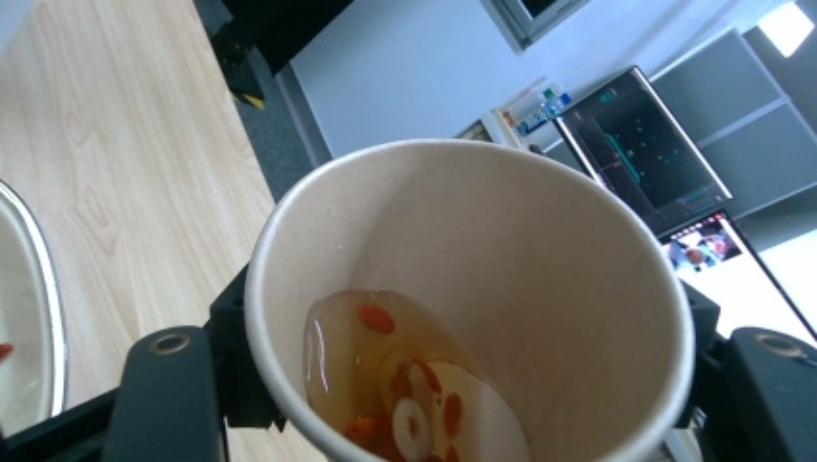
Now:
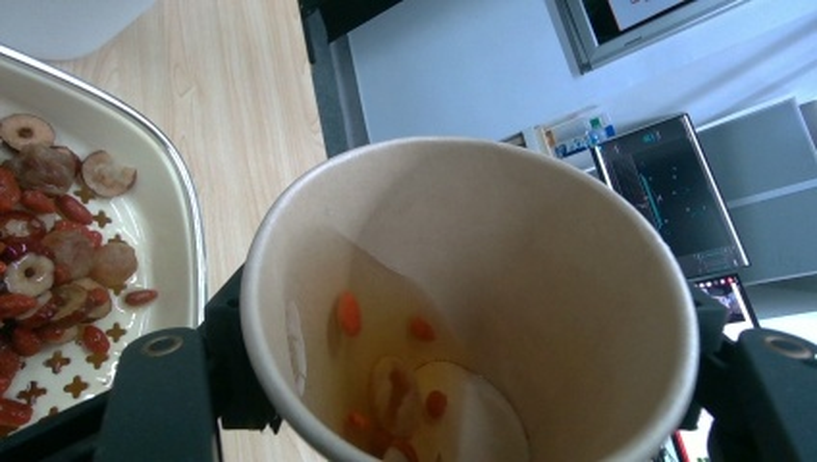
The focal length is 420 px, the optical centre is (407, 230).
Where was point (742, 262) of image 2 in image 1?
[726, 196]
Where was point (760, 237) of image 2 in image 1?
[737, 169]
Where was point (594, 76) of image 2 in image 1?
[536, 48]
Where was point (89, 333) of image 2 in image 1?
out of view
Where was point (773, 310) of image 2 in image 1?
[771, 239]
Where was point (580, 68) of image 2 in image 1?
[521, 44]
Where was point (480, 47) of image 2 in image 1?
[421, 46]
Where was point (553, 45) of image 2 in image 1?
[490, 28]
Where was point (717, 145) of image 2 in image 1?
[674, 89]
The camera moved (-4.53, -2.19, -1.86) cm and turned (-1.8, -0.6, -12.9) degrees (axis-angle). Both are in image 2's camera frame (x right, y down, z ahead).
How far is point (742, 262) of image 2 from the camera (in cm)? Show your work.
In image 1: (726, 196)
Lens distortion: small
Corrected for the turn = (726, 196) rotated by (1.8, 0.6, 12.9) degrees = (734, 256)
Parallax in x = 734 − 742 = -8 px, too small to triangulate
Depth ≈ 142.0 cm
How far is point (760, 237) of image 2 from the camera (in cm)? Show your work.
In image 1: (737, 169)
Lens distortion: small
Corrected for the turn = (737, 169) rotated by (1.8, 0.6, 12.9) degrees = (752, 232)
Parallax in x = 752 − 760 = -8 px, too small to triangulate
Depth ≈ 164.6 cm
